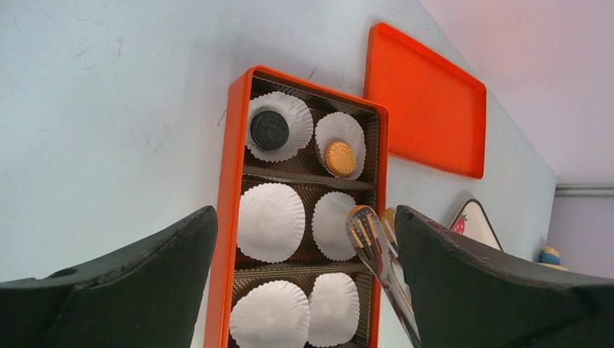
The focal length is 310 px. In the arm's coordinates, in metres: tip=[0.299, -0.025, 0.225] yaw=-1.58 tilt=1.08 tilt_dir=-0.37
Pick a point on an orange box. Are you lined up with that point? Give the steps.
Orange box: at (246, 172)
Spot straight below the gripper: (196, 207)
Gap right in the picture ≈ 0.038 m
Gap up in the picture ≈ 0.036 m
Picture right, in the arm's axes = (cos(yaw), sin(yaw)) = (cos(-1.58), sin(-1.58)) = (-0.009, -1.000)
Picture up, in the arm's axes = (-sin(yaw), cos(yaw)) = (1.000, -0.009)
Move = gap right × picture right + gap up × picture up = 0.038 × (-0.009, -1.000) + 0.036 × (1.000, -0.009) = (0.036, -0.038) m
Goal = tip + move = (0.299, -0.025) + (0.036, -0.038) = (0.335, -0.063) m
Distance to move = √(0.036² + (-0.038)²) = 0.052 m
Lined up (within 0.02 m)? 0.052 ≥ 0.02, so no
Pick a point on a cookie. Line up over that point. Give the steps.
Cookie: at (339, 156)
Spot straight below the gripper: (196, 207)
Gap right in the picture ≈ 0.178 m
Gap up in the picture ≈ 0.067 m
Picture right, in the arm's axes = (cos(yaw), sin(yaw)) = (cos(-1.58), sin(-1.58)) = (-0.009, -1.000)
Picture up, in the arm's axes = (-sin(yaw), cos(yaw)) = (1.000, -0.009)
Move = gap right × picture right + gap up × picture up = 0.178 × (-0.009, -1.000) + 0.067 × (1.000, -0.009) = (0.065, -0.179) m
Goal = tip + move = (0.299, -0.025) + (0.065, -0.179) = (0.364, -0.204) m
Distance to move = √(0.065² + (-0.179)²) = 0.190 m
Lined up before the move (within 0.02 m)? 0.190 ≥ 0.02, so no
